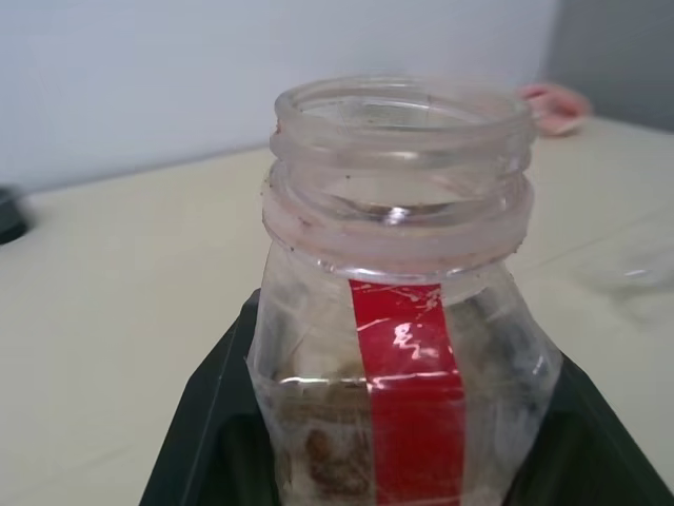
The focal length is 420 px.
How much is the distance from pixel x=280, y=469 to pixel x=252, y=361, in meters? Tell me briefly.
0.017 metres or so.
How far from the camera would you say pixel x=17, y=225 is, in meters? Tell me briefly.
Roughly 0.381 metres from the viewpoint.
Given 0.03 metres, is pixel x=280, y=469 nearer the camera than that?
No.
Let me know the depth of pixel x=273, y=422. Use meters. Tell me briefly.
Estimated at 0.062 metres.
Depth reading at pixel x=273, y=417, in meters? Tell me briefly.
Somewhere near 0.061 metres.
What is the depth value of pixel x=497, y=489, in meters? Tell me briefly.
0.065 metres or so.
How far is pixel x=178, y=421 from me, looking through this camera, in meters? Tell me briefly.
It's roughly 0.060 metres from the lens.
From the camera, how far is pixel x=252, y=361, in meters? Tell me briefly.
Close to 0.068 metres.
